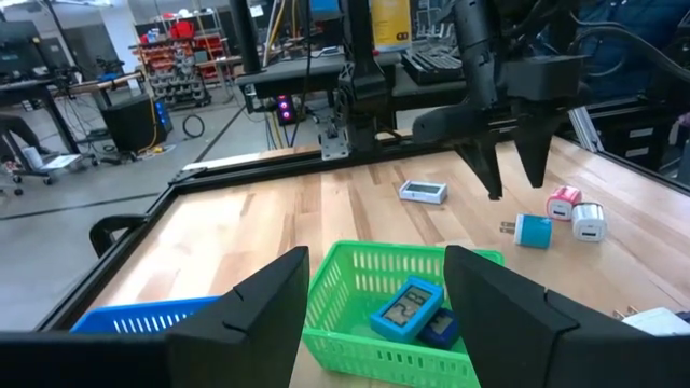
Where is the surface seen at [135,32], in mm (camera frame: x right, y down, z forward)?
(-2500, -1930, 4059)

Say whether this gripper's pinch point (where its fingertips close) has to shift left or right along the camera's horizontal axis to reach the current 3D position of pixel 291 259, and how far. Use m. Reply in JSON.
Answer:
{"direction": "left", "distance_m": 0.025}

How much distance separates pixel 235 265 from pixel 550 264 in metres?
0.350

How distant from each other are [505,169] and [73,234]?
9.745 feet

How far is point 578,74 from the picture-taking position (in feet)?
0.949

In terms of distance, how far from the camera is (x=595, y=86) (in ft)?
3.716

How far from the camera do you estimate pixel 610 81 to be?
1.098 meters

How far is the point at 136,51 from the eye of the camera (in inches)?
163.77

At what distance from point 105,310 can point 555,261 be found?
420 mm

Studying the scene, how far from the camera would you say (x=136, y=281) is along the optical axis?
0.423 meters

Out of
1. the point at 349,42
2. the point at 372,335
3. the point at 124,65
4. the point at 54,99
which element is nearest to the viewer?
the point at 372,335

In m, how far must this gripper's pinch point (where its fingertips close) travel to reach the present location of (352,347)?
0.154

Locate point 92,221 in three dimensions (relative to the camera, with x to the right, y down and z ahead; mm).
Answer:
(-1961, 187, 2649)

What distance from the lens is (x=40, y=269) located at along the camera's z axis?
2.131m

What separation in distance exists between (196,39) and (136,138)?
1.550 metres

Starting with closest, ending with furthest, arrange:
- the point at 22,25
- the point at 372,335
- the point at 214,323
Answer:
the point at 214,323
the point at 372,335
the point at 22,25

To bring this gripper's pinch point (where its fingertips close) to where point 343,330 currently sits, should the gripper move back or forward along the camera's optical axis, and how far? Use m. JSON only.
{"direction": "forward", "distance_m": 0.199}

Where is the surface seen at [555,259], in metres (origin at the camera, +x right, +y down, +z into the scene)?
(0.212, 0.064, 0.355)

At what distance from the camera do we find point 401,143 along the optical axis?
0.665 metres

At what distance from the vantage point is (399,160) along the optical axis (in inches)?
25.44

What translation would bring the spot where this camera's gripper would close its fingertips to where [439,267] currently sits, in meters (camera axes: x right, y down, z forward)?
(0.070, 0.043, 0.198)

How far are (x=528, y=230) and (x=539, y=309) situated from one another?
338mm

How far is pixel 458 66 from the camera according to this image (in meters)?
0.895

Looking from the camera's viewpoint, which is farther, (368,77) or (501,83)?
(368,77)
